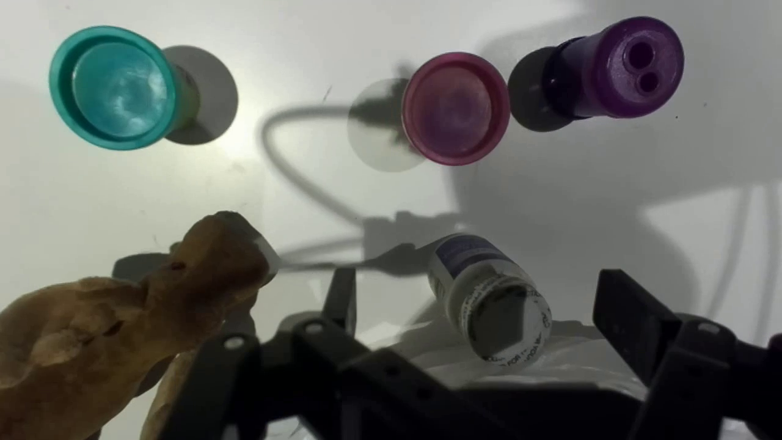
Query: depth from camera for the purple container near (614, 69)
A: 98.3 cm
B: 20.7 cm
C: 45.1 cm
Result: B
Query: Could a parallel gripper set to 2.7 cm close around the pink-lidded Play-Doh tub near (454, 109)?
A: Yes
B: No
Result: B
